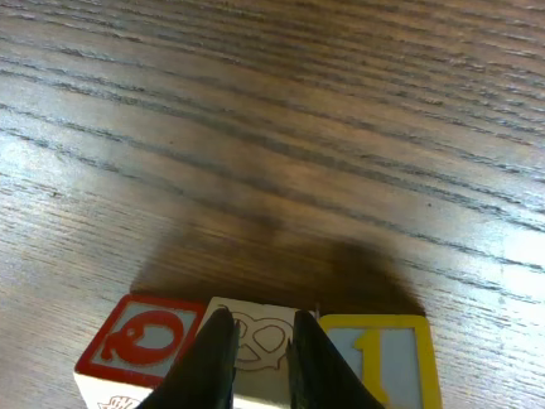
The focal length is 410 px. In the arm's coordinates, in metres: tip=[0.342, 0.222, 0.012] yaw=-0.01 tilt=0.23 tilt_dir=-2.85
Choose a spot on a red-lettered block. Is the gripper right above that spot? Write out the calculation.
Red-lettered block: at (144, 337)
Going straight down, the gripper lands at: (276, 271)
Offset right in the image ~ -0.034 m
Offset up in the image ~ -0.018 m
Image right, in the arm's axes = (cos(yaw), sin(yaw)) = (cos(-0.01), sin(-0.01)) = (1.000, -0.010)
Image up, in the arm's axes = (-sin(yaw), cos(yaw)) = (0.010, 1.000)
Move = offset right * image right + offset up * image up = -0.034 * (1.000, -0.010) + (-0.018) * (0.010, 1.000) = (-0.034, -0.018) m
Target = tip + move = (0.342, 0.222) + (-0.034, -0.018) = (0.308, 0.204) m
Distance to move = sqrt((-0.034)**2 + (-0.018)**2) = 0.038 m
Lined up (within 0.02 m)? 0.038 >= 0.02, so no
